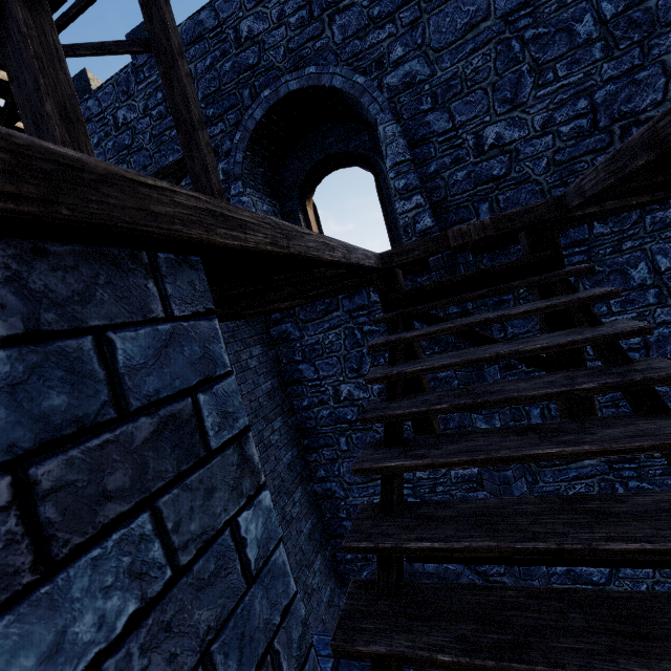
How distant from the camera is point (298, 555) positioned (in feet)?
20.7

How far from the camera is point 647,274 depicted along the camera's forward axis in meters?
4.86

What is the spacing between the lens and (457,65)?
5242 millimetres

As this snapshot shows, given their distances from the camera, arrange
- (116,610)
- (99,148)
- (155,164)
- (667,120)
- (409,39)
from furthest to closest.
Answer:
1. (99,148)
2. (155,164)
3. (409,39)
4. (667,120)
5. (116,610)

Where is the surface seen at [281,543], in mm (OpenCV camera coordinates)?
(-173, 668, 1077)

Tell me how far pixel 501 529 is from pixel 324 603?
274 inches

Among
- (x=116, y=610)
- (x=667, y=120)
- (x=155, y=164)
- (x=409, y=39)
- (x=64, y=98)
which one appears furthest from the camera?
(x=155, y=164)

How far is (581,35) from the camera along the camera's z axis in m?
4.69

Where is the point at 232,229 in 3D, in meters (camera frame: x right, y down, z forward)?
(-0.33, -0.34, 1.07)

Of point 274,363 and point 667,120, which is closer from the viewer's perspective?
point 667,120

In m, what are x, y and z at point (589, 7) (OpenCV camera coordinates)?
(3.50, -4.51, 4.61)

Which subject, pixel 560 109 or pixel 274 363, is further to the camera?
pixel 274 363

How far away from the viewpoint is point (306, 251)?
5.21ft

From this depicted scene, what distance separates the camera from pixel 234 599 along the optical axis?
33.8 inches

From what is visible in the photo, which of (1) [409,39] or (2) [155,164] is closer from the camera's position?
(1) [409,39]

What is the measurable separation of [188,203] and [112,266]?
271mm

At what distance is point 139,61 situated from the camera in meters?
7.20

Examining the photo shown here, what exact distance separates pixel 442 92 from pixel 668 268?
13.9 feet

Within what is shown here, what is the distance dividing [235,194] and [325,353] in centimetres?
366

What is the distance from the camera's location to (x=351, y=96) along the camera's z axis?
5.87m

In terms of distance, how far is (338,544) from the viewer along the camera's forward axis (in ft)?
24.2

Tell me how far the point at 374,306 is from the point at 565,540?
5.10m

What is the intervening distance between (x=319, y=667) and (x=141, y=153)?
30.7ft
